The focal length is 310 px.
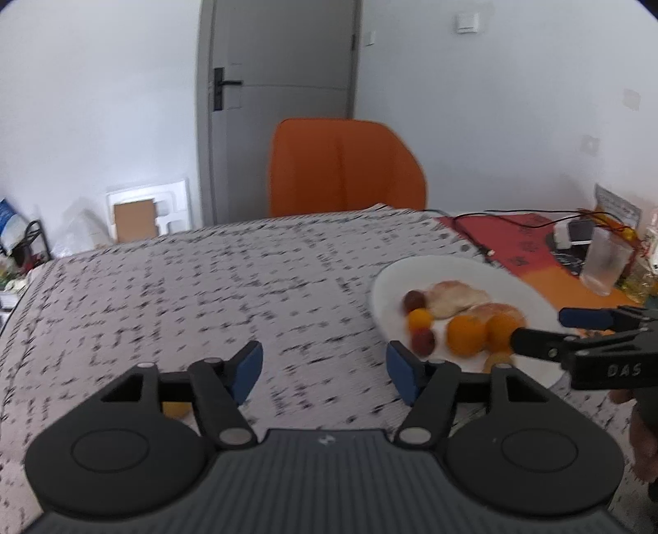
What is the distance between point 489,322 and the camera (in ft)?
0.811

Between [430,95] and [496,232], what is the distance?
81.3cm

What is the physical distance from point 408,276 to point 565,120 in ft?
2.494

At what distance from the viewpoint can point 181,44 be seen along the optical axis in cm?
105.0

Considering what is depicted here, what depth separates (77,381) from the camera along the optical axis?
181mm

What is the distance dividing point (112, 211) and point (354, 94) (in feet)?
4.805

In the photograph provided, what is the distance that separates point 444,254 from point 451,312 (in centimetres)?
15.5

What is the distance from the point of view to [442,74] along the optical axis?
3.079ft

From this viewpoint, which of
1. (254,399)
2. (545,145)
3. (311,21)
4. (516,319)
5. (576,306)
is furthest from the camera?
(311,21)

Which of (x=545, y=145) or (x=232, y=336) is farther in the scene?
(x=545, y=145)

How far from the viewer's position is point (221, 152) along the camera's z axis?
1.420 meters

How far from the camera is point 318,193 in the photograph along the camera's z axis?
72.1 centimetres

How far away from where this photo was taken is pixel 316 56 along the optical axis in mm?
1338

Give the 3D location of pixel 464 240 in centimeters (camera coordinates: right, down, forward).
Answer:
(21.5, -5.3, 44.3)

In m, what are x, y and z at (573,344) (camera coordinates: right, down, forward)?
(0.136, 0.039, 0.125)

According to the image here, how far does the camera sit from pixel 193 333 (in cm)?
25.0

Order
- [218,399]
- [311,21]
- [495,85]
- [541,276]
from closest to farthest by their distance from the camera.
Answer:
[218,399] → [541,276] → [495,85] → [311,21]

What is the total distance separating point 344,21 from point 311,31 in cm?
21.2

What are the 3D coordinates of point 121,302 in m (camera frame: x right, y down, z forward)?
(-0.221, 0.031, 0.276)

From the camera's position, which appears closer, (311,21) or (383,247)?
(383,247)

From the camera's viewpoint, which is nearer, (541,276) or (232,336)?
(232,336)

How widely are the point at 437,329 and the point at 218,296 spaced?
0.218 m

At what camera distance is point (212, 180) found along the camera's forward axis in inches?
58.09
